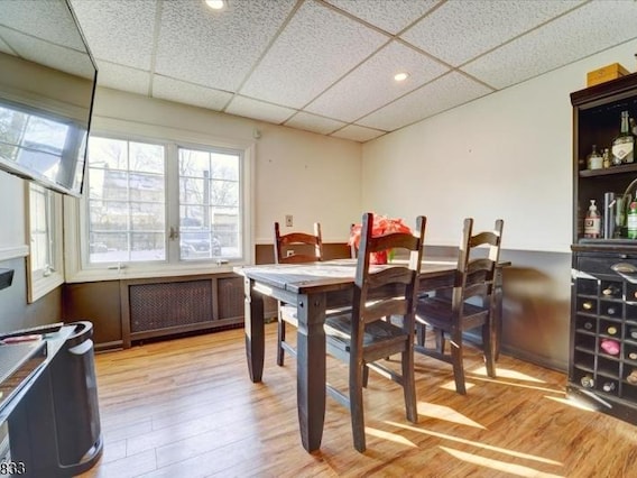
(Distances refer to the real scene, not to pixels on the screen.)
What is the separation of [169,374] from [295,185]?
94.0 inches

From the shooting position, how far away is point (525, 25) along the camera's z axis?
5.85 ft

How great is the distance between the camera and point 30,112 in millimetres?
1127

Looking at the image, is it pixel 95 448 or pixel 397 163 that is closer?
pixel 95 448

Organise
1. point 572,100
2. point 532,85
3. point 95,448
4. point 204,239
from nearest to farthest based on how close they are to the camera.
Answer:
point 95,448, point 572,100, point 532,85, point 204,239

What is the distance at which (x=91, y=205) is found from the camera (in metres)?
2.72

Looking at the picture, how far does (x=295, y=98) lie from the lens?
282cm

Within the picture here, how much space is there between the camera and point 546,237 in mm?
2336

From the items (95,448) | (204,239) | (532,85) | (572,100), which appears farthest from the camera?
(204,239)

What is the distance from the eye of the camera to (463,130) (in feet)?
9.56

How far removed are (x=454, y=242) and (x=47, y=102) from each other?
124 inches

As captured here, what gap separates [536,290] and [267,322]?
2.64 m

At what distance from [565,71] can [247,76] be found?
2.46m

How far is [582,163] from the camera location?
1860mm

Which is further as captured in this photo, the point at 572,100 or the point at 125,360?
the point at 125,360

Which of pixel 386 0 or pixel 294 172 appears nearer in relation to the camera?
pixel 386 0

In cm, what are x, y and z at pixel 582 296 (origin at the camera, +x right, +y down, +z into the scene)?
(164, 36, 181)

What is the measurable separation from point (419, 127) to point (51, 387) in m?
3.63

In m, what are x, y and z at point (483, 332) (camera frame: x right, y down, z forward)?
(1.19, 0.67, 2.11)

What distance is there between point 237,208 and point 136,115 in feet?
4.18

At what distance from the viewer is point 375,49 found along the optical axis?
2049 millimetres

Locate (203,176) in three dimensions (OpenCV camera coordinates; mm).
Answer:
(-1242, -673, 3222)

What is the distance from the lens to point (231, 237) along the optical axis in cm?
339
